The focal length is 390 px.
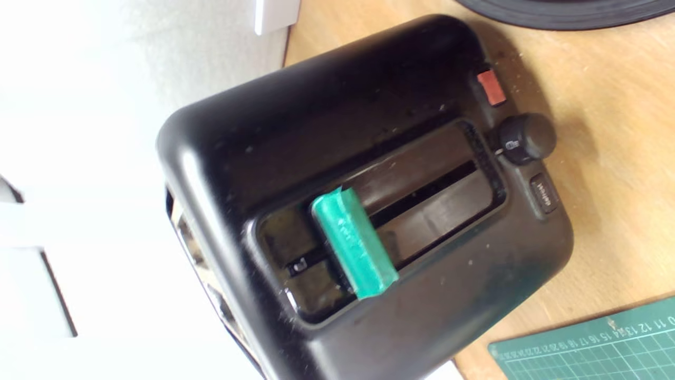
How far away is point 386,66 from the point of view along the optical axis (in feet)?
0.684

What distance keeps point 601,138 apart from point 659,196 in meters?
0.042

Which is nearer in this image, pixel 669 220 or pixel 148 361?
pixel 669 220

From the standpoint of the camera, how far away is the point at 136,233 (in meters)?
0.512

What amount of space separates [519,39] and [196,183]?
0.199m

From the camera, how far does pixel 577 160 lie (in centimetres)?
23.7

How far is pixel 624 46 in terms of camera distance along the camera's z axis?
185 mm

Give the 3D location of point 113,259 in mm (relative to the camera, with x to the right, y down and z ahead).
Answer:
(-268, 76, 497)

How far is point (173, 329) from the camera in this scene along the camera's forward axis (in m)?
0.475

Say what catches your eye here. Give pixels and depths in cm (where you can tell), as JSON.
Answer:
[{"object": "toaster", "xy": [316, 116]}, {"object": "red button", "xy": [492, 87], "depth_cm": 22.2}, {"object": "teal lever", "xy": [353, 242]}, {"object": "black dial", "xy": [524, 138], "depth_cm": 20.5}]

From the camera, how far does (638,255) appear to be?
0.752 ft

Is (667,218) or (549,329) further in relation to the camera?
(549,329)

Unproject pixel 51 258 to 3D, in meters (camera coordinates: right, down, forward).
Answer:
(-0.337, 0.074, 0.484)

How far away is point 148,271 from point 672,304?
1.659 ft

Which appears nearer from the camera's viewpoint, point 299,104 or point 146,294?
point 299,104

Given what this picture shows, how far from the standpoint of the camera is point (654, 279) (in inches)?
8.94

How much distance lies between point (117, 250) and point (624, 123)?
525 millimetres

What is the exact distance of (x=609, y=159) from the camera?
219 mm
